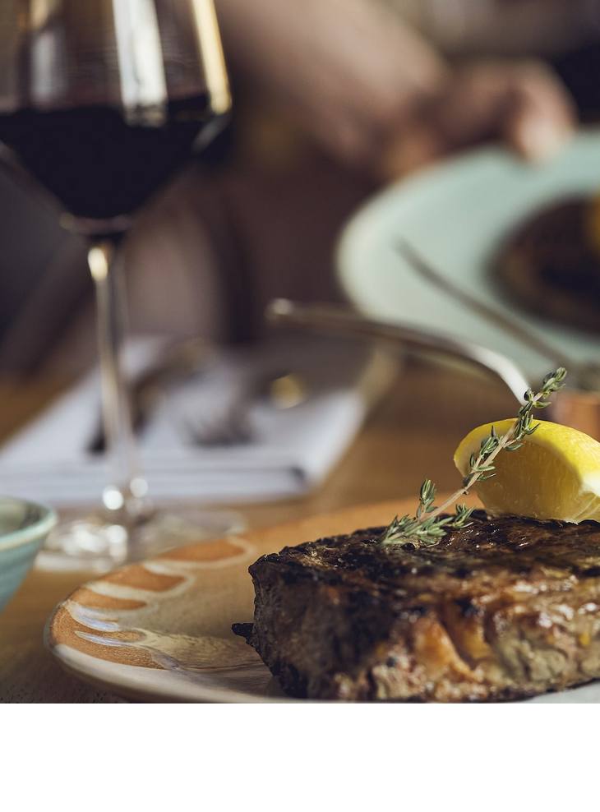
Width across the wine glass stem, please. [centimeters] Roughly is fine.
1 centimetre
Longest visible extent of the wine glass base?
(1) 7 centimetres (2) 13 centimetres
(1) 7 centimetres
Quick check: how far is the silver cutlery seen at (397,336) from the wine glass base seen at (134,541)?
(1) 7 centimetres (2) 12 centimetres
(2) 12 centimetres
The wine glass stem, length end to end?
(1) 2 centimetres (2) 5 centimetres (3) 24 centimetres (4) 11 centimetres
(4) 11 centimetres
